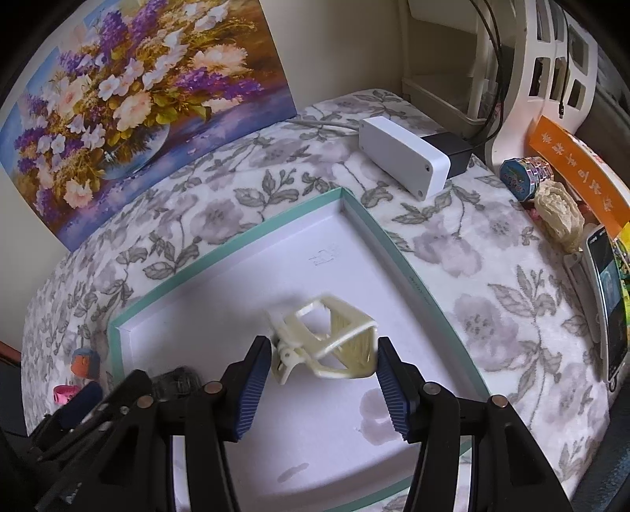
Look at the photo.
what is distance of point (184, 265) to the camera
Estimated at 24.0 centimeters.
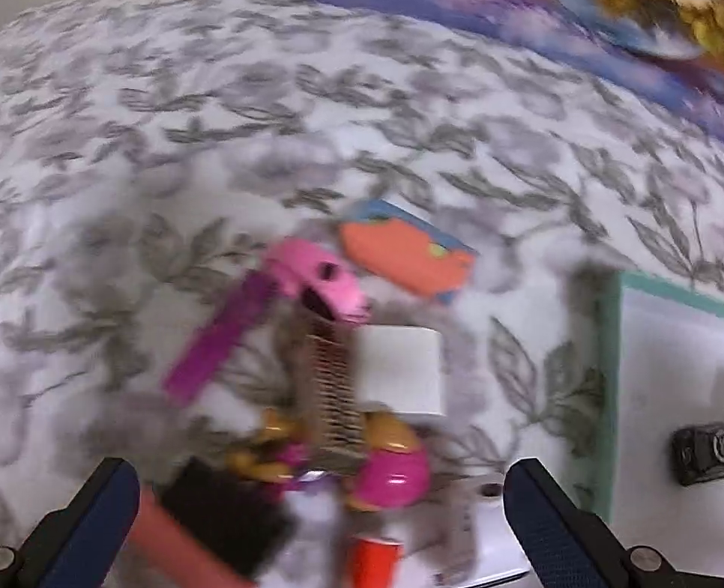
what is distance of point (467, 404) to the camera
Estimated at 22.0 centimeters.
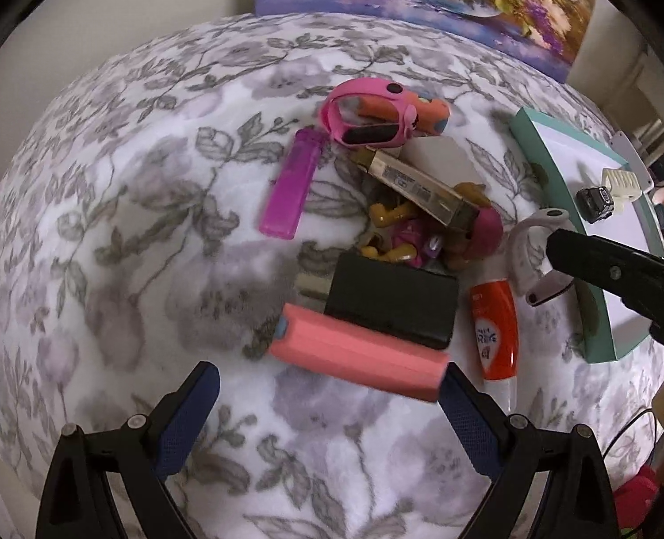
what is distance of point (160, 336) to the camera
Estimated at 12.5 centimeters.
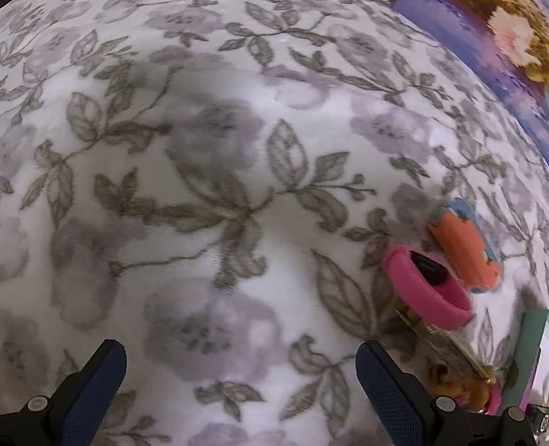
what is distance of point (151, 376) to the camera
Estimated at 12.6 centimeters.
